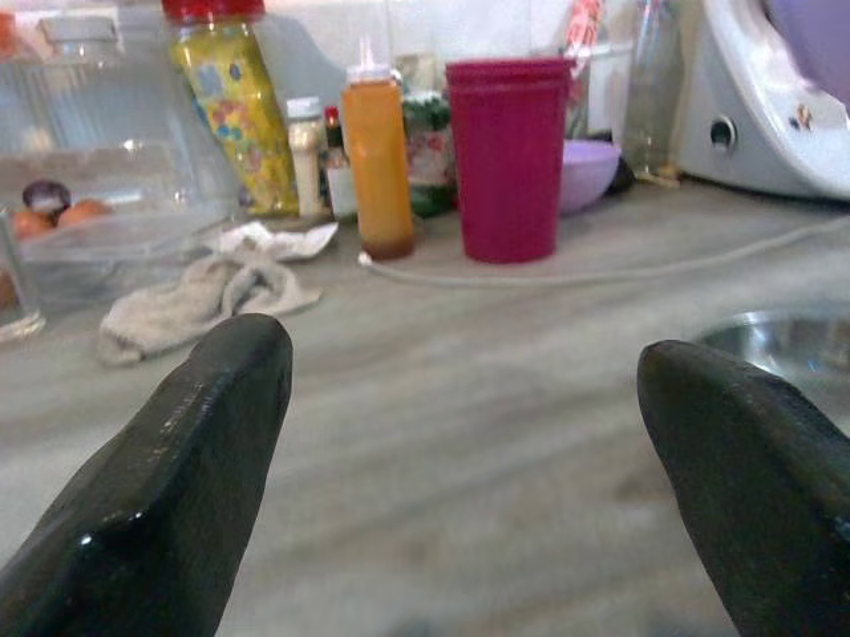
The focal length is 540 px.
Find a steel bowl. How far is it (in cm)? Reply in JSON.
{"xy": [782, 343], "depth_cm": 26.2}
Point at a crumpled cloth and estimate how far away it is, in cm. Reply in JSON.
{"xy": [199, 299], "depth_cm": 38.5}
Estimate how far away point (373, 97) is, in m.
0.427
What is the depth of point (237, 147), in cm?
59.0
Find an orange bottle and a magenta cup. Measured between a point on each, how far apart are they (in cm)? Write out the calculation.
Orange bottle: at (379, 166), depth ≈ 45.0 cm
Magenta cup: at (509, 158), depth ≈ 41.2 cm
Difference across the image ≈ 10.3 cm
Depth difference = 45.0 − 41.2 = 3.8 cm
Distance = √(difference across the image² + depth difference²) = √(10.3² + 3.8²) = 11.0 cm
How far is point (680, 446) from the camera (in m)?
0.086
